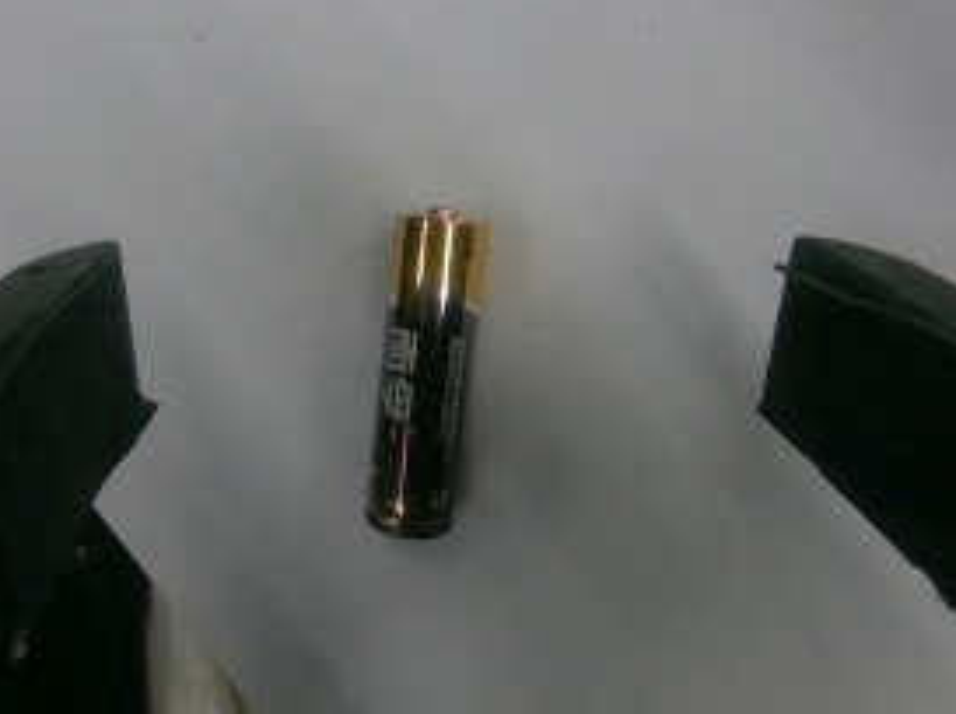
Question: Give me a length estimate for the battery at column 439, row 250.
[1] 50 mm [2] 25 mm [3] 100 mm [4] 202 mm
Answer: 1

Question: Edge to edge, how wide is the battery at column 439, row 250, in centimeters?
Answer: 1.3 cm

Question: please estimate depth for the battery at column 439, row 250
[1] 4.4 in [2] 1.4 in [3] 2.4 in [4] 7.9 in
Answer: 1

